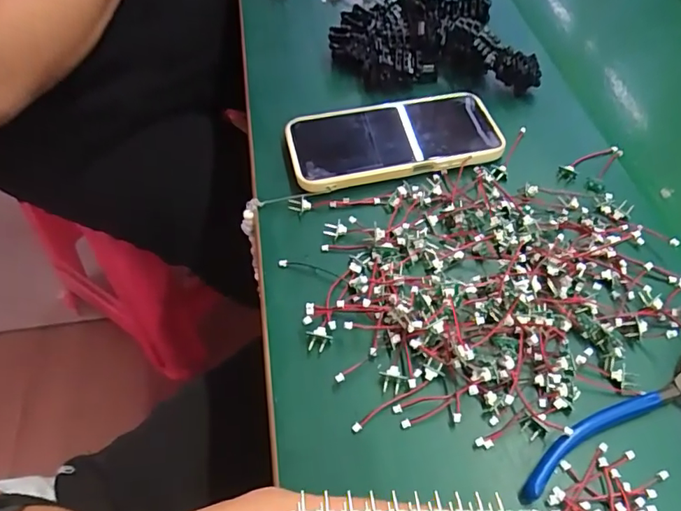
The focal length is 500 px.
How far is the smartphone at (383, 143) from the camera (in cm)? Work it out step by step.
Edges: (289, 160), (496, 123)
Actual size parallel to the image plane ≈ 17.1 cm
Apparent size = √((496 - 289)² + (160 - 123)²) = 210 px
Depth = focal length · actual size / apparent size = 500 · 17.1 / 210 = 40.7 cm
